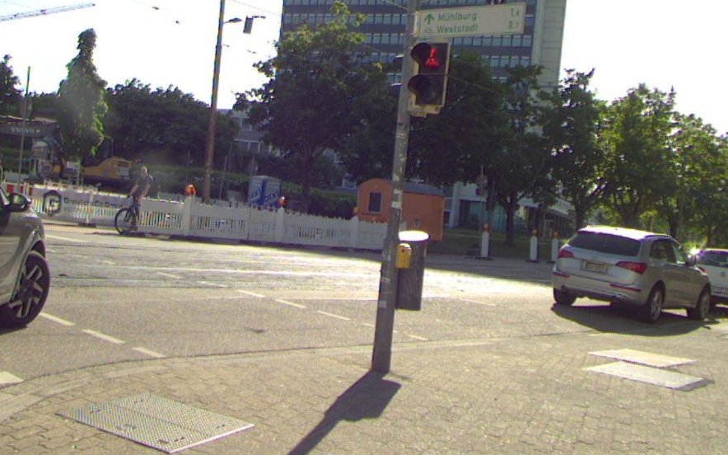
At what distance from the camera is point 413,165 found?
1773 inches

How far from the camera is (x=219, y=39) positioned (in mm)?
34755

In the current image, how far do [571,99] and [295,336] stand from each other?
4746cm

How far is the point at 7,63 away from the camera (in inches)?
1608

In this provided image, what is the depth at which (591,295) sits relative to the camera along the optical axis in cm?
1611

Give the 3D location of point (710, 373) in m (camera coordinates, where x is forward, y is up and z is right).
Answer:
(10.39, -1.64, 4.02)

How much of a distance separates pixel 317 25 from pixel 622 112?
28.2 metres

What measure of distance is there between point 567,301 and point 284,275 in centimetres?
582

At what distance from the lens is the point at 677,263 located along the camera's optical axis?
1705 centimetres

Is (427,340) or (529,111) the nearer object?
(427,340)

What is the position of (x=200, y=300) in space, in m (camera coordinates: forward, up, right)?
(10.33, -0.91, -2.12)

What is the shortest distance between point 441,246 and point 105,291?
3574cm

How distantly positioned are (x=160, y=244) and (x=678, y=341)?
1173 cm

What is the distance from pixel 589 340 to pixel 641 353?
38.3 inches

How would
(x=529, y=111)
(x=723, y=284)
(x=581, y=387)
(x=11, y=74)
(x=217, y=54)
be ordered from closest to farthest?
(x=581, y=387) → (x=723, y=284) → (x=217, y=54) → (x=11, y=74) → (x=529, y=111)

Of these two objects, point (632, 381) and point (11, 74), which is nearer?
point (632, 381)

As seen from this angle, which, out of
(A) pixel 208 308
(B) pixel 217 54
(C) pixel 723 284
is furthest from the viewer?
(B) pixel 217 54

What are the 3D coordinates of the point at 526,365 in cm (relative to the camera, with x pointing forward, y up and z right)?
(916, -141, 170)

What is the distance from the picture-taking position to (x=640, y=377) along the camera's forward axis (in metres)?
9.32

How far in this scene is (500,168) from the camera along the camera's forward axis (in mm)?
51753

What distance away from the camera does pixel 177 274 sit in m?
12.8

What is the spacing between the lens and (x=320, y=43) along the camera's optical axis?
37.8 m

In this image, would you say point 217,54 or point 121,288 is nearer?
point 121,288
